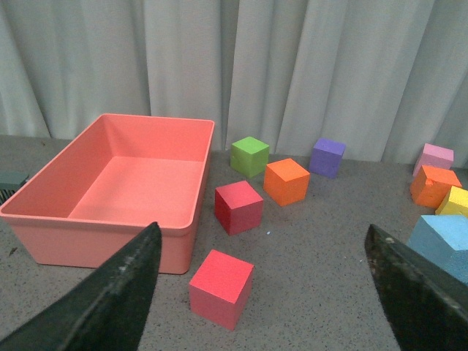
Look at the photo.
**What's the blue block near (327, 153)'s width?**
Roughly 2.4 inches

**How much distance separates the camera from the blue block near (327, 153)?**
Roughly 24.7 inches

